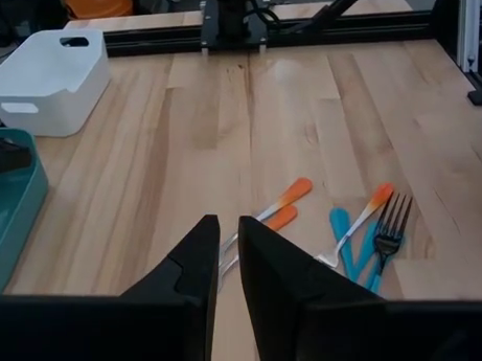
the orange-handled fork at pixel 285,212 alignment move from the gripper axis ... 8 centimetres to the right, then 11 centimetres down
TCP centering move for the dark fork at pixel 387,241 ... 18 centimetres to the right, then 13 centimetres down
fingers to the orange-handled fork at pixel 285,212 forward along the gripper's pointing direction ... 25 centimetres
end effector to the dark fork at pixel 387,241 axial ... 21 centimetres
